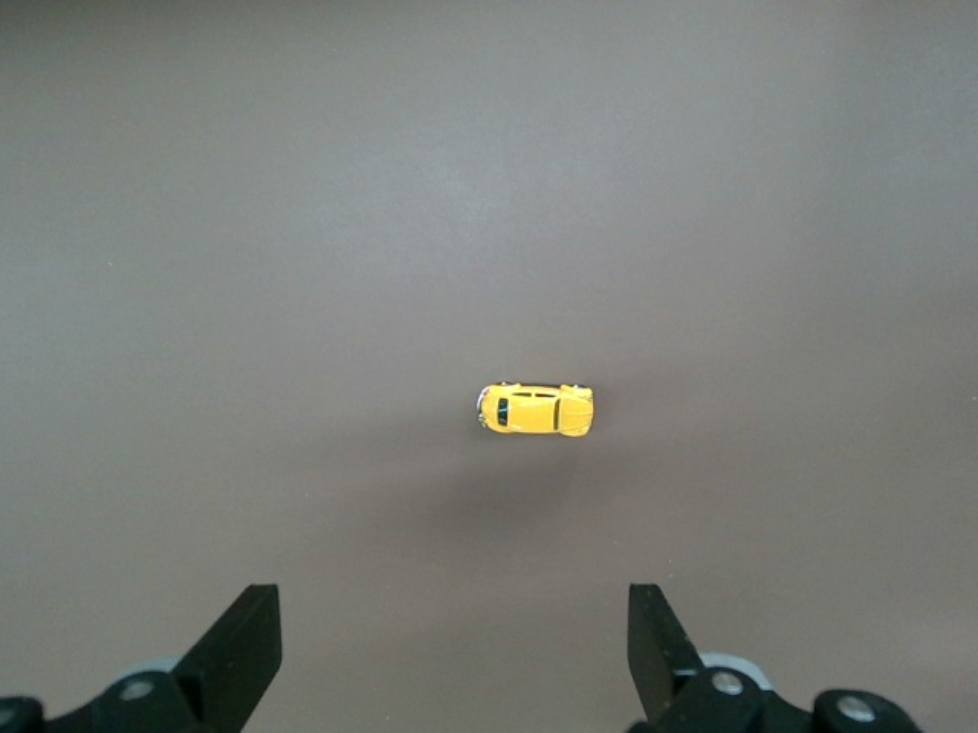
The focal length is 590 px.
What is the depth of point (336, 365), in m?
0.572
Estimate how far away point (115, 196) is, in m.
0.543
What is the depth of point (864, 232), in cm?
56.3
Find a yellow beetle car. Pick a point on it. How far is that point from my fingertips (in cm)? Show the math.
Where the fingertips would meet: pixel (456, 596), depth ≈ 16.4 cm
Yellow beetle car: pixel (508, 408), depth ≈ 54.9 cm
Forward = object depth - fingertip depth = 54.9 - 16.4 = 38.5 cm
Right of the fingertips ≈ 2.4 cm
Down from the fingertips ≈ -3.0 cm
Straight-line distance = sqrt(forward^2 + right^2 + down^2) = sqrt(38.5^2 + 2.4^2 + (-3.0)^2) = 38.7 cm
